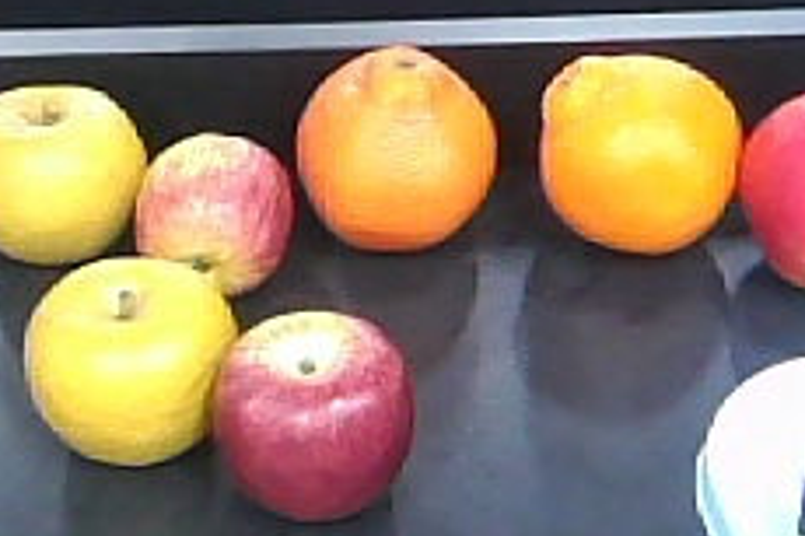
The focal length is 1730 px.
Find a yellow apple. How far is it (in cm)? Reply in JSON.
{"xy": [54, 159], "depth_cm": 74.7}
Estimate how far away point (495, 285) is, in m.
0.800
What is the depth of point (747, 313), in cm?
79.4
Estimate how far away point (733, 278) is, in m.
0.815
